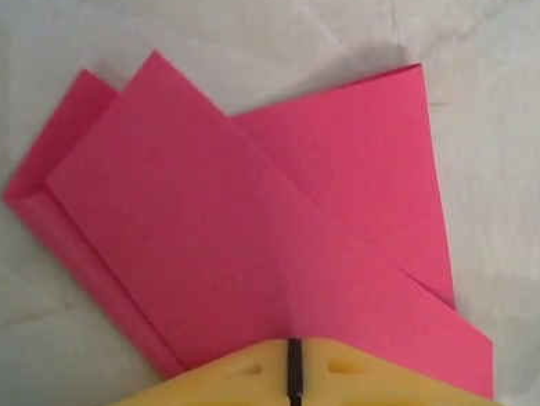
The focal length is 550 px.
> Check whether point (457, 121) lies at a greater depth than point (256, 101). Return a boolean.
True
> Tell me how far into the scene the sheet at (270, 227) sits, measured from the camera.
Its depth is about 8.7 centimetres.
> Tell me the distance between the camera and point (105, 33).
Close to 7.1 centimetres.
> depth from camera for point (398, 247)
10.5 centimetres, roughly.
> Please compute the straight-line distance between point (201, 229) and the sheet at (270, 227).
It comes to 1.2 centimetres.
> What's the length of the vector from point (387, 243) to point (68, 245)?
Just about 5.7 centimetres.
